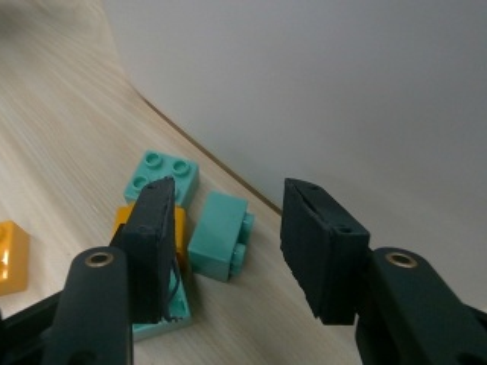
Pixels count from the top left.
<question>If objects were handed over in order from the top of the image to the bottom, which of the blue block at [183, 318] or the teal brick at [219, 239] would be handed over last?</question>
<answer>the blue block</answer>
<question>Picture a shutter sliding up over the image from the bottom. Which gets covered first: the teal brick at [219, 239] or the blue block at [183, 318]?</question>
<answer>the blue block</answer>
